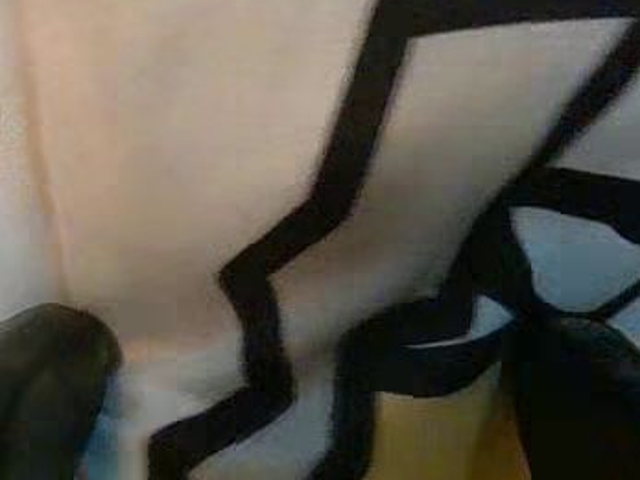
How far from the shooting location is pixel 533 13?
8.1cm

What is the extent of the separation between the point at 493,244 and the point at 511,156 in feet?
0.037

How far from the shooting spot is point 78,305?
9.4cm

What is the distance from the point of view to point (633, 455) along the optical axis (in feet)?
0.244

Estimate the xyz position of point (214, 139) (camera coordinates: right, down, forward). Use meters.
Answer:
(-0.012, -0.011, 0.083)

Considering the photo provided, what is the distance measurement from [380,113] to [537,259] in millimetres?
28

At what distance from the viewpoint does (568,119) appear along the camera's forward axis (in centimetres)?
8.6

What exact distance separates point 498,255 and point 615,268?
0.017 meters

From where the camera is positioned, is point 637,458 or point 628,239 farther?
point 628,239

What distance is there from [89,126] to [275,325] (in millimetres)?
32

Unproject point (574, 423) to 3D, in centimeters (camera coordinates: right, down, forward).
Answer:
(2.8, 2.1, 8.6)

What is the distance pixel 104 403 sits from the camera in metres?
0.095

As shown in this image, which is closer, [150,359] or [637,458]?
[637,458]

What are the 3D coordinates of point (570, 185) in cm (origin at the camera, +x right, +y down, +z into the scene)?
(2.9, -0.6, 9.1)

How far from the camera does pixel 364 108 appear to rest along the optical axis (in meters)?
0.082

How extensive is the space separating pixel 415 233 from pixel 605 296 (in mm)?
29

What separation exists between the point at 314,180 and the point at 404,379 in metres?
0.028

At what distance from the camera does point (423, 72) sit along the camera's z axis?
0.266ft

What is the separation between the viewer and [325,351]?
0.092 metres

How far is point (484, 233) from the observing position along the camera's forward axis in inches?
3.60
